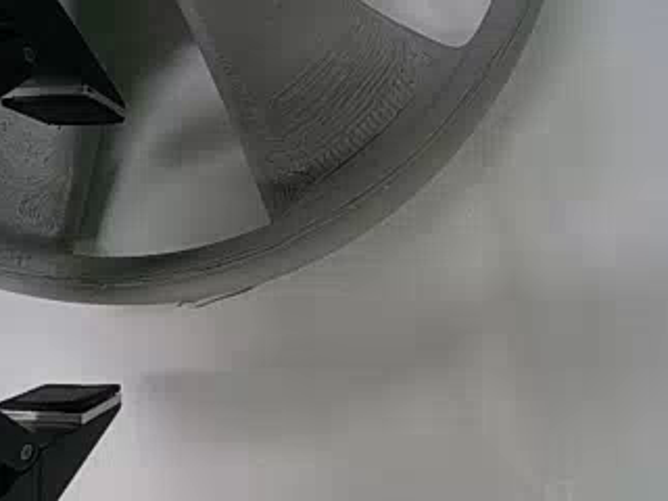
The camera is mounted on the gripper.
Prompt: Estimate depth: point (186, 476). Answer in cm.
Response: ~17.3 centimetres

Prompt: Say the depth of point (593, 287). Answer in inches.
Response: ~6.9 inches

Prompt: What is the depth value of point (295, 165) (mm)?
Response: ~168 millimetres

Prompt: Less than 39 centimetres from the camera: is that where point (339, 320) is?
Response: yes

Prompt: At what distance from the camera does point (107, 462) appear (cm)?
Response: ~17.5 centimetres

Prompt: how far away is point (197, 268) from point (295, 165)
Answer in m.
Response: ~0.055 metres

